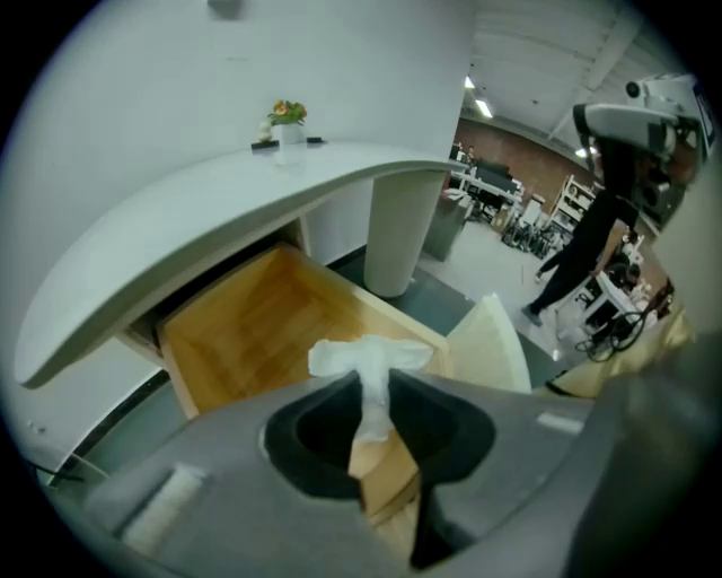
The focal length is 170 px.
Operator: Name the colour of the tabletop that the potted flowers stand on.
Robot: White
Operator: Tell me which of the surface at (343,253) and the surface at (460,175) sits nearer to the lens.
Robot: the surface at (343,253)
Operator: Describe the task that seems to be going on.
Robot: The gripper seems to be holding a soft white item at an open drawer, perhaps to put it in or take it out.
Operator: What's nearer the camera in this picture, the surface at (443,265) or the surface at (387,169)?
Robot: the surface at (387,169)
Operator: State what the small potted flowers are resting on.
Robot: The curved table
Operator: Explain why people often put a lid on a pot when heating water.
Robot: A lid keeps the heat in, so the water boils sooner.
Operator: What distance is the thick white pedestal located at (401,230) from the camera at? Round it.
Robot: 23 inches
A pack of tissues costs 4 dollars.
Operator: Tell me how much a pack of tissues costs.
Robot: A pack of tissues costs 4 dollars.
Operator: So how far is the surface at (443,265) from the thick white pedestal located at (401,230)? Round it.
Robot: 50 inches
